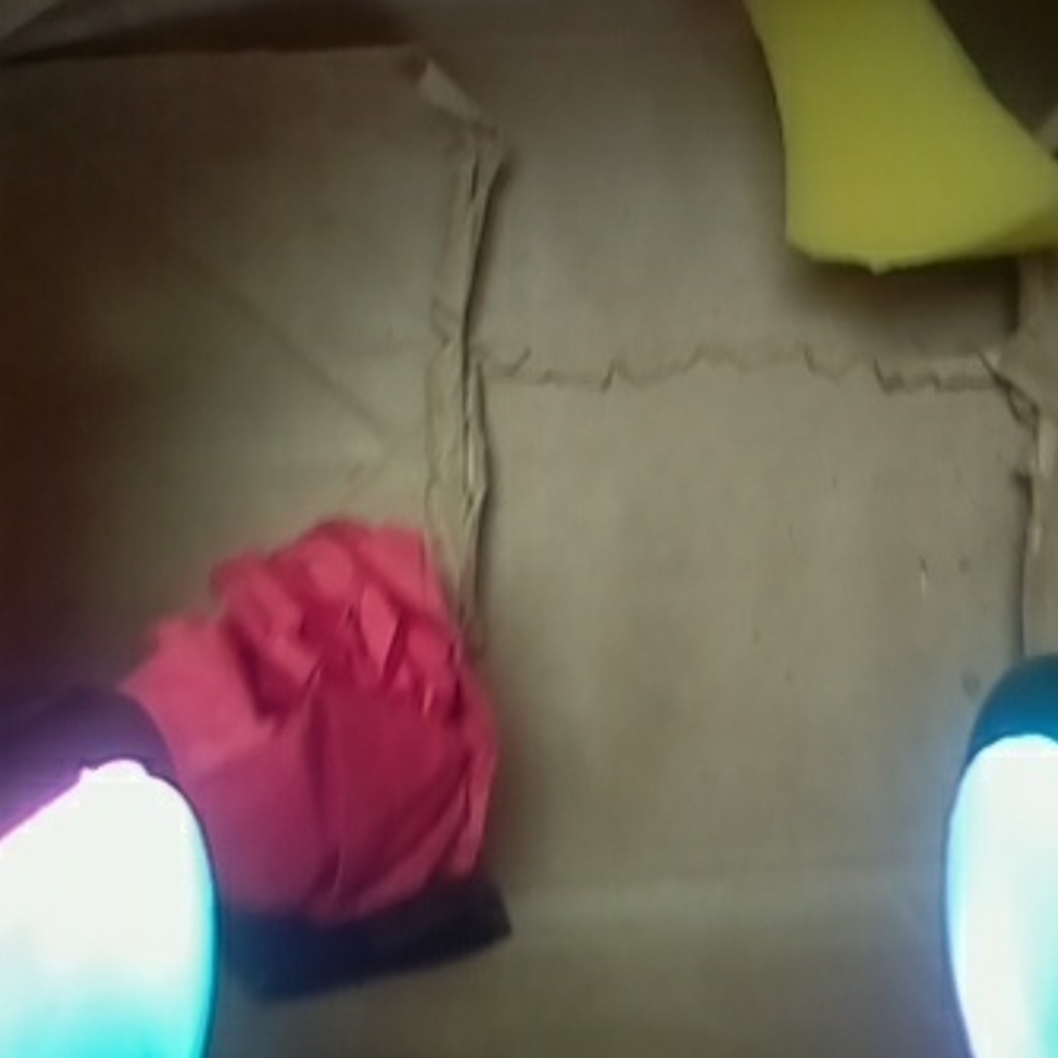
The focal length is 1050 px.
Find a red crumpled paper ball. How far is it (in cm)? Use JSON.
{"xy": [337, 711], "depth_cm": 13.7}
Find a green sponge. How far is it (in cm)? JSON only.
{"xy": [894, 99], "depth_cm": 16.7}
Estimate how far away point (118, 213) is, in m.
0.201
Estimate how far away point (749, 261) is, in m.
0.198
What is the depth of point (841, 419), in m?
0.195
